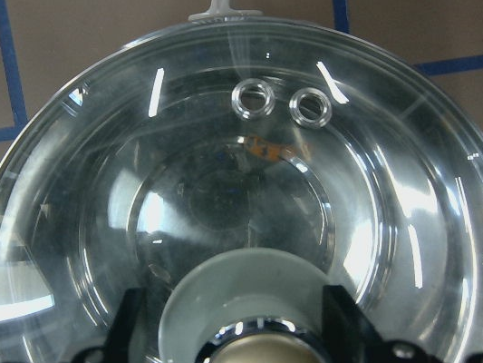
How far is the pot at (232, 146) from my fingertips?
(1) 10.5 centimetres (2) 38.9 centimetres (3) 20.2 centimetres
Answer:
(1)
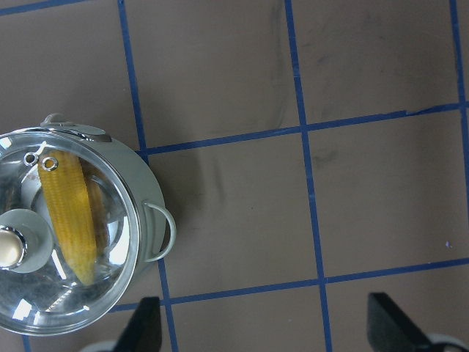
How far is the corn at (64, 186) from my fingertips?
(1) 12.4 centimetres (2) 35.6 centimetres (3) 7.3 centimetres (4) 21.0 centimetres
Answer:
(2)
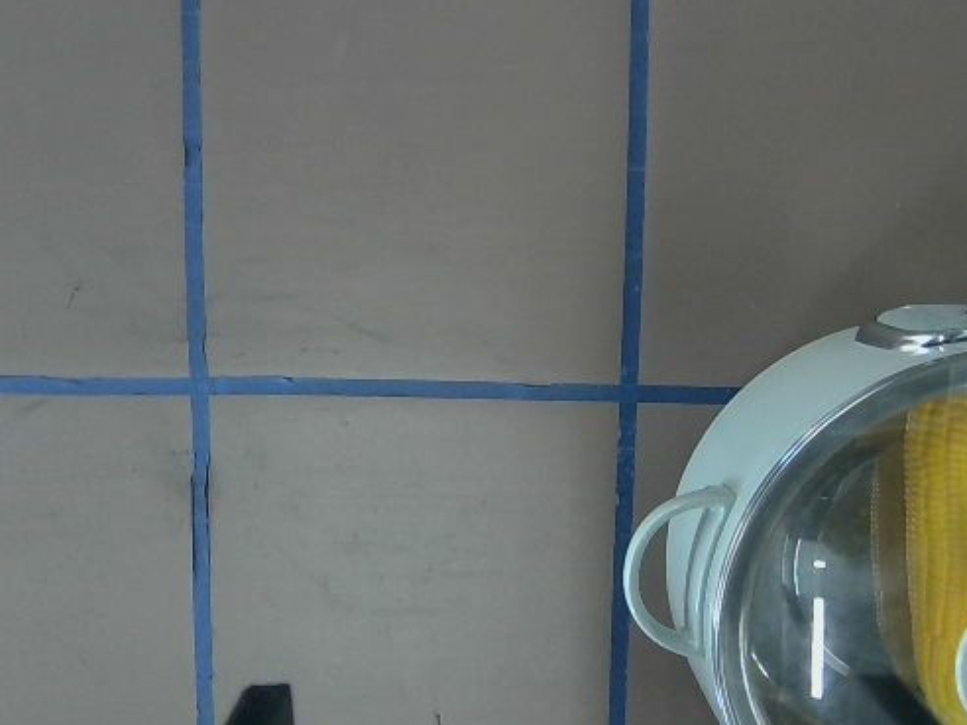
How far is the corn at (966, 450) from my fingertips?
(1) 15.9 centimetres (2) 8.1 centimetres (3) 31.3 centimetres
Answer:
(3)
